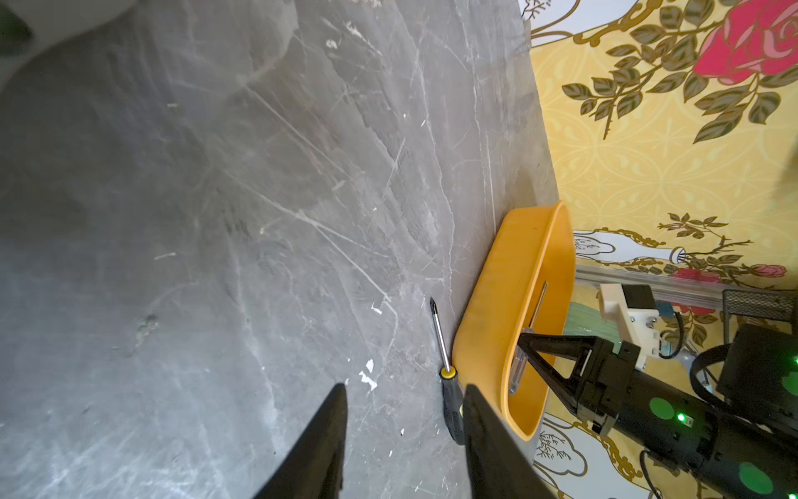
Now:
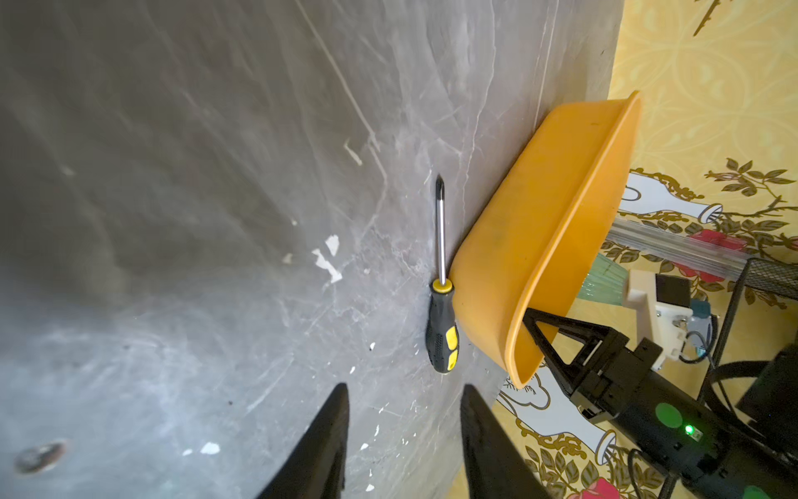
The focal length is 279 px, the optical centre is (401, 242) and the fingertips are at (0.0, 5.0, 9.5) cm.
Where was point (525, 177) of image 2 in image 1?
[494, 273]
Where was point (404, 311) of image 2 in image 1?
[422, 399]
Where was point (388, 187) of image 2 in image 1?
[399, 319]
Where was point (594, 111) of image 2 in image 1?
[533, 217]
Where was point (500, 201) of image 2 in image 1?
[478, 295]
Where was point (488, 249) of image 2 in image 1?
[476, 333]
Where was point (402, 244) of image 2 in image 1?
[413, 351]
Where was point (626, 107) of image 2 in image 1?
[554, 211]
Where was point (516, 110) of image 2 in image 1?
[477, 235]
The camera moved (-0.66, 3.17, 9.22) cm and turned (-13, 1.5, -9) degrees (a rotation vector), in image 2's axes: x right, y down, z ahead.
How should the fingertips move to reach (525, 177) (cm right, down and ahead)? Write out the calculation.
In image 1: (494, 273)
Lens distortion: small, but non-square pixels can throw off triangulation
Estimated depth ≈ 21.9 cm
Right of the camera ≈ 9.7 cm
Down from the camera ≈ -4.8 cm
Offset = (right, down, depth) - fingertips = (9.7, -4.8, 21.9) - (0.0, 5.0, 9.5) = (9.7, -9.8, 12.4) cm
Between the fingers? no
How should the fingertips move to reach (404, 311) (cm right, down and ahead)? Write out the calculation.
In image 1: (422, 399)
Lens distortion: small, but non-square pixels can throw off triangulation
Estimated depth ≈ 19.7 cm
Right of the camera ≈ 0.2 cm
Down from the camera ≈ 4.6 cm
Offset = (right, down, depth) - fingertips = (0.2, 4.6, 19.7) - (0.0, 5.0, 9.5) = (0.2, -0.4, 10.2) cm
Between the fingers? no
